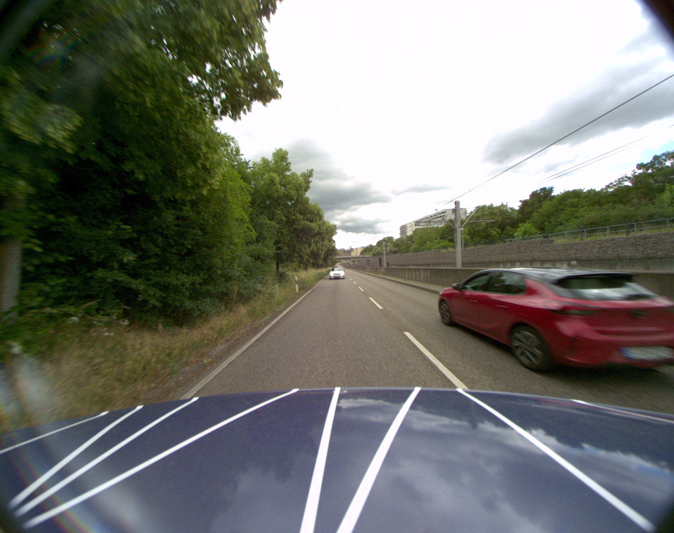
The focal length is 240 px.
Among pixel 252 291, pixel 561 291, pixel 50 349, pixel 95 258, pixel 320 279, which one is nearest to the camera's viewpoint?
pixel 561 291

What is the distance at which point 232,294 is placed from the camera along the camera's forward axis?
25.3 feet

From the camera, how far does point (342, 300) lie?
11.3 meters

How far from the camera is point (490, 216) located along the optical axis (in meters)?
47.8

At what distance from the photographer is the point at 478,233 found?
48.9 meters

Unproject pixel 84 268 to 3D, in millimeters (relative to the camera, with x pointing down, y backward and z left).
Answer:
(-18, -4168, 4478)

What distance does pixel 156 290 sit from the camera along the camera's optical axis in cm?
528

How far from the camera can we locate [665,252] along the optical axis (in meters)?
11.0

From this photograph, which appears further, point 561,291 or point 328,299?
point 328,299

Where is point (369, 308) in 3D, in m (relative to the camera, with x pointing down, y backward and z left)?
(1.49, -8.93, -1.16)

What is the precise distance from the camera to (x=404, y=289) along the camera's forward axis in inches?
593

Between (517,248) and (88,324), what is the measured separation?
2563cm

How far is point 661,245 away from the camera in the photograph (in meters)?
11.2

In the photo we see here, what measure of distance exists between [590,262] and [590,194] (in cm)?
3273

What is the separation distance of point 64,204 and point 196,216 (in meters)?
2.39

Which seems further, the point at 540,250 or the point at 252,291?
the point at 540,250

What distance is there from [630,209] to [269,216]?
40.1 meters

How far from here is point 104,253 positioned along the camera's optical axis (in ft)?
14.1

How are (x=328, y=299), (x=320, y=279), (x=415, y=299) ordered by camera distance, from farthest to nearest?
(x=320, y=279) → (x=328, y=299) → (x=415, y=299)

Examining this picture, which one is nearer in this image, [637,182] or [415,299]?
[415,299]

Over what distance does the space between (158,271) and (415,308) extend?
7935 mm

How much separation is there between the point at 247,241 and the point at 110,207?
4606 mm

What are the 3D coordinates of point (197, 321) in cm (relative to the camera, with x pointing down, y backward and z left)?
(132, -602, 358)
